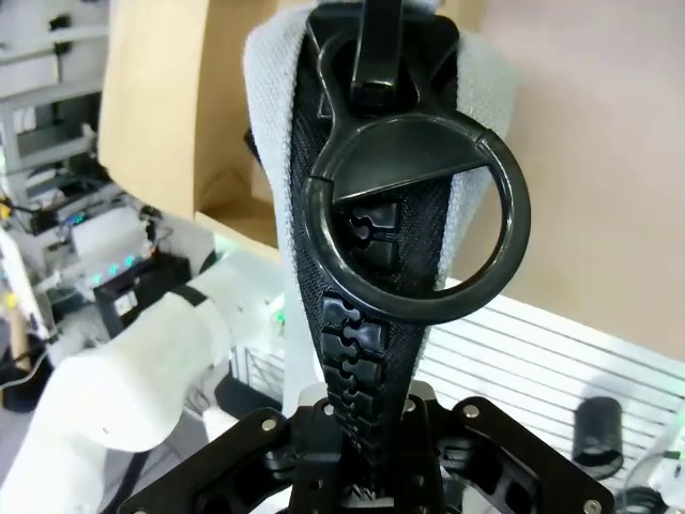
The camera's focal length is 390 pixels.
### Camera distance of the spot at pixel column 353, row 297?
about 72mm

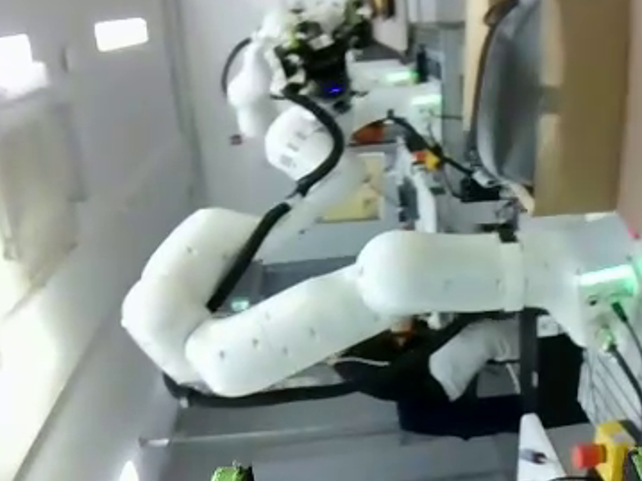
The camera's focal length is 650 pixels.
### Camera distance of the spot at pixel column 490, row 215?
about 2861mm

